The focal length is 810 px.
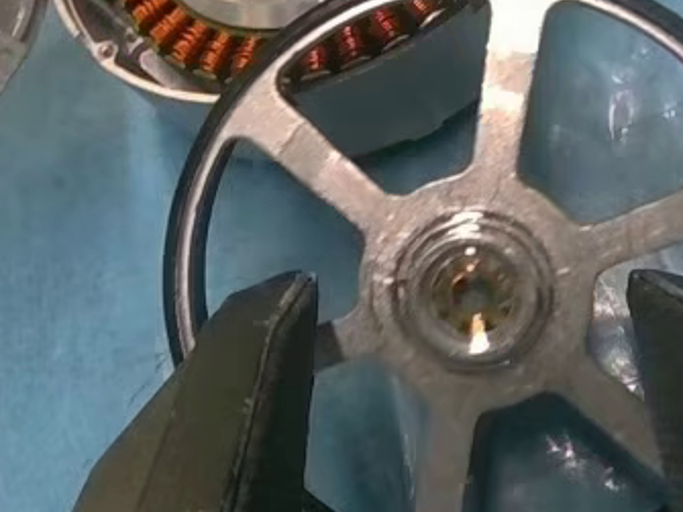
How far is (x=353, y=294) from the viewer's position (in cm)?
13.8

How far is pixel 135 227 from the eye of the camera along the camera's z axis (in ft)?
0.523

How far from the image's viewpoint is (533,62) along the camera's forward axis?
101 millimetres

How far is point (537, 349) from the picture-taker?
99 millimetres

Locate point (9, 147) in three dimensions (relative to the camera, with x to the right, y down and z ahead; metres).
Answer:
(-0.073, -0.024, 0.178)

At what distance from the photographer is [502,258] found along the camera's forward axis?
0.100m

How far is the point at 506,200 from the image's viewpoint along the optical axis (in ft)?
0.330

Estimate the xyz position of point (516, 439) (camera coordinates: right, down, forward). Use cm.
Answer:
(2.7, 2.8, 12.1)

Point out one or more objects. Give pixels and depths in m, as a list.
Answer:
- rotor (490, 294): 0.100 m

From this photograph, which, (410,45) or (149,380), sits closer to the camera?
(410,45)

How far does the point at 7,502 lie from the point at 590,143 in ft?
0.404

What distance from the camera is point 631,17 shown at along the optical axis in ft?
0.308

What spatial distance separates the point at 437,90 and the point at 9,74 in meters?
0.072

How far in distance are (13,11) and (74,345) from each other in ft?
0.205

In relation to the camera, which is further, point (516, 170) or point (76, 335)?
point (76, 335)

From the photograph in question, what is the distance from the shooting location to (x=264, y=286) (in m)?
0.100

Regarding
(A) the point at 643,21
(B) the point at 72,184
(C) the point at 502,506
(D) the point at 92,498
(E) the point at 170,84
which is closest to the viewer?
(D) the point at 92,498
